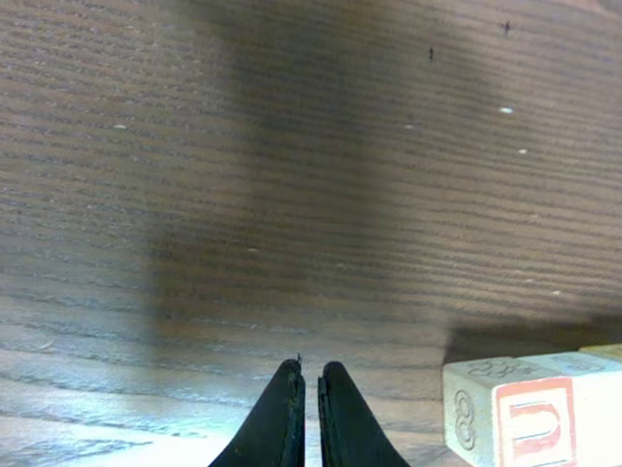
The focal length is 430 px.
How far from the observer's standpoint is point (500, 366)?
14.8cm

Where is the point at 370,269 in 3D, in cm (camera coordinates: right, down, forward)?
(2.1, 1.3, 15.3)

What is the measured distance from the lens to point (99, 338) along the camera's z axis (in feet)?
0.429

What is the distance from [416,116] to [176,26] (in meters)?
0.091

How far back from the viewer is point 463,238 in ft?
0.532

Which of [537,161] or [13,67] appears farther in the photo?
[537,161]

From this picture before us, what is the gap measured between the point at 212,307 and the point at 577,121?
16.6 cm

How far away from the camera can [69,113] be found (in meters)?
0.134

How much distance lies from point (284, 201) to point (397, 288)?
51 millimetres

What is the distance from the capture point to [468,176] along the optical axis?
16.5 cm

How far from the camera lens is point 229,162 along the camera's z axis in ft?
0.473

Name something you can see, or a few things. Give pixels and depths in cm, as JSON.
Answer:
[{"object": "red cube", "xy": [520, 417], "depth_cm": 12.8}]

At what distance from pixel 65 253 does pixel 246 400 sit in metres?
0.074

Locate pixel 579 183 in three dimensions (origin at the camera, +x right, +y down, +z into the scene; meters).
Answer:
(0.112, -0.021, 0.177)

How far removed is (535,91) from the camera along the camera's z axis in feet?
0.574

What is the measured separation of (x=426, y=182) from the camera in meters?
0.160

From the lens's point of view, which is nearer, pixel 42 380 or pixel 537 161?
pixel 42 380

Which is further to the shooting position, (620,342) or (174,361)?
(620,342)
